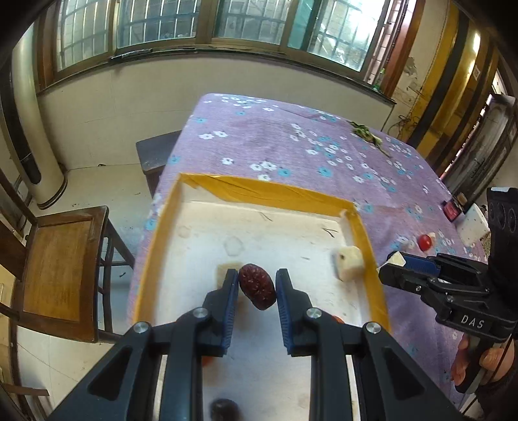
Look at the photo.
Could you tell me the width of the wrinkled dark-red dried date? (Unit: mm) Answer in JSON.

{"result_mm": 19}

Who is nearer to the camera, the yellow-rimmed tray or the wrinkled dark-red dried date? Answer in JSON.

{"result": "wrinkled dark-red dried date"}

